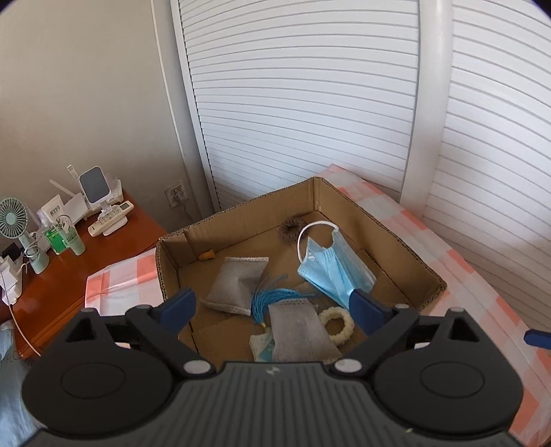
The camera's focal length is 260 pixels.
* **the cardboard box @ (347, 203) depth from viewpoint:** 33 centimeters
* **the spot at pixel (83, 269) depth value:** 46 centimeters
* **the spot at pixel (244, 236) z distance from camera:** 38 centimeters
* **sensor-to-spot at pixel (343, 340) distance:** 23 centimeters
* **lens-to-spot at pixel (330, 339) distance:** 23 centimeters
* **nearer of the spot at pixel (212, 268) and the spot at pixel (80, 259):** the spot at pixel (212, 268)
* **the spot at pixel (279, 31) depth value:** 43 centimeters
* **Distance (the cardboard box @ (347, 203), the spot at pixel (83, 269)):** 56 centimeters
